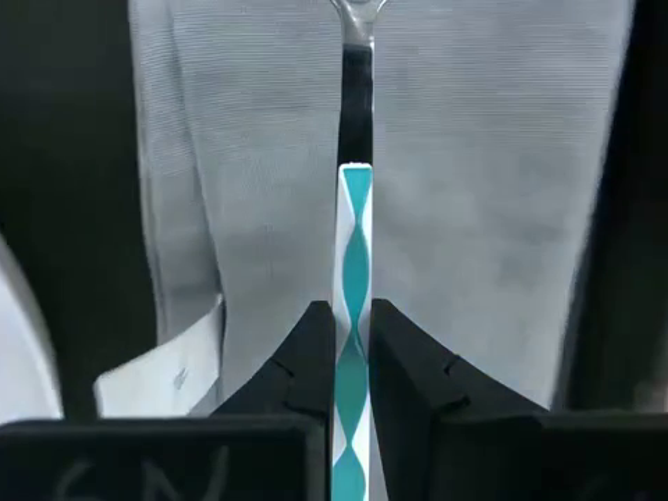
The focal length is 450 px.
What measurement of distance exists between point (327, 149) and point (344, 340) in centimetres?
5.1

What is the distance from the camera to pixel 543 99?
12.6cm

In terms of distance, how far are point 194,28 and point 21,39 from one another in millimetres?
43

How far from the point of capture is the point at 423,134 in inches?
4.88

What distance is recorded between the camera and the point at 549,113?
0.418 feet

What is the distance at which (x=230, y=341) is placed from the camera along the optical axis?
0.136 m

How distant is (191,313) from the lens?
0.132 m

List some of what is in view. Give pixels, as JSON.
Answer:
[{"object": "teal-and-white patterned handle", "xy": [352, 279]}]

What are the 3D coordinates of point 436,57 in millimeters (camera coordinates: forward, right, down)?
(117, 26, -50)

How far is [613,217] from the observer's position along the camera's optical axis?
14.2 centimetres

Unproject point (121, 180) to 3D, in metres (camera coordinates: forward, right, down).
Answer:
(0.119, -0.057, -0.019)

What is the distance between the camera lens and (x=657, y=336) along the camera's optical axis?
15.2 cm

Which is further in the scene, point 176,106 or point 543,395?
point 543,395

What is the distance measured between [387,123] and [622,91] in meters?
0.067

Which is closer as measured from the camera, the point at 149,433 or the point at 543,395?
the point at 149,433

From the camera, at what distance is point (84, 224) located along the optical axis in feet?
0.403

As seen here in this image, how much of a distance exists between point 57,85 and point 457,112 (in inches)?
4.09
